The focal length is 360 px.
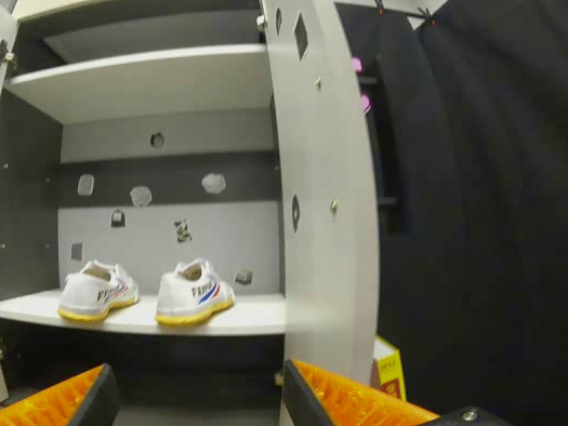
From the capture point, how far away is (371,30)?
3.308 feet

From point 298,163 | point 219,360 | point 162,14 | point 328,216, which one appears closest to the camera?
point 328,216

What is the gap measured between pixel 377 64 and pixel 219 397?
108.5 centimetres

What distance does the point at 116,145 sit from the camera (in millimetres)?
682

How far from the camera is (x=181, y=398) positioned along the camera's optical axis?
50.7cm

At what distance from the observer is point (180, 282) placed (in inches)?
15.90

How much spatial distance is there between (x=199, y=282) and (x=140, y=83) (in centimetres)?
41.0

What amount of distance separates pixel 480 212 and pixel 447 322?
14.14 inches

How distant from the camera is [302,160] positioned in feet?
1.036

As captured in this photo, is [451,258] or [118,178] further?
[451,258]

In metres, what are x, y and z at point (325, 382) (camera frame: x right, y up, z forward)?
(0.022, -0.080, 0.131)

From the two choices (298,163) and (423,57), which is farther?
(423,57)

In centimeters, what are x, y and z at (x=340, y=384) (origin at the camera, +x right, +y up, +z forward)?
(2.8, -7.9, 12.6)

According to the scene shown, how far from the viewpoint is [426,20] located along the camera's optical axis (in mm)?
994

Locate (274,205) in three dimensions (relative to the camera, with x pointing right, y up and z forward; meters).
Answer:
(-0.020, 0.017, 0.727)

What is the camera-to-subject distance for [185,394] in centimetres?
52.5

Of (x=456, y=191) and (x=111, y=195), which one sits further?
(x=456, y=191)

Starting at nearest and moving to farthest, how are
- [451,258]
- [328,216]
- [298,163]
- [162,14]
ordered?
[328,216], [298,163], [162,14], [451,258]

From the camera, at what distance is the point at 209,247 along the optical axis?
0.700 m

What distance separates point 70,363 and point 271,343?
435 mm

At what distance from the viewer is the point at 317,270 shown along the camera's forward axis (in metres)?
0.278

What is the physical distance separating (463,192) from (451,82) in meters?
0.391

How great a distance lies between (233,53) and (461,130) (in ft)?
2.560
